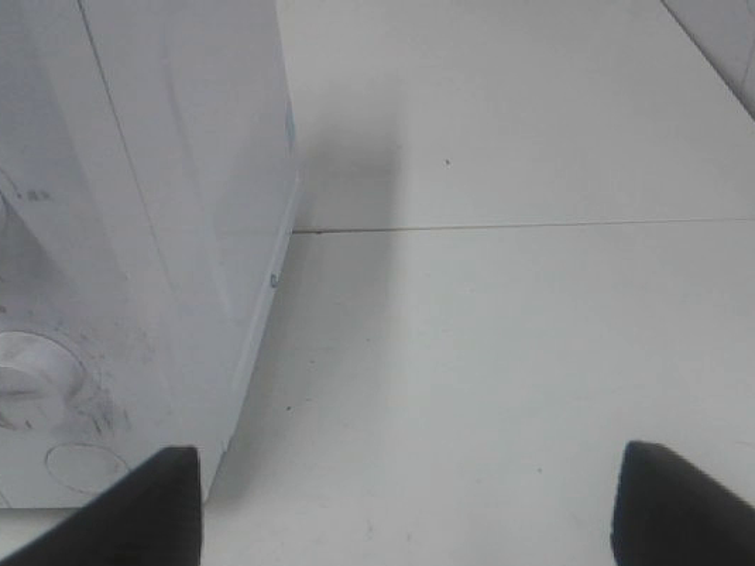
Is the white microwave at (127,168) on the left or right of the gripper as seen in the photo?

left

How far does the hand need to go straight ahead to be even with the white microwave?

around 14.5 centimetres

